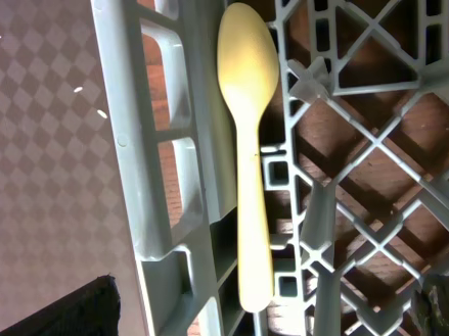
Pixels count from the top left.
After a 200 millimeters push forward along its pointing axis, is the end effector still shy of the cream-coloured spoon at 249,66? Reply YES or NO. NO
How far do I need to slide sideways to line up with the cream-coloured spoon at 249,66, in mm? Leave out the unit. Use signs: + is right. -7
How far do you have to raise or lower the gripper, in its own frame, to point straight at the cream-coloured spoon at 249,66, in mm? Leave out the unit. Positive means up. 56
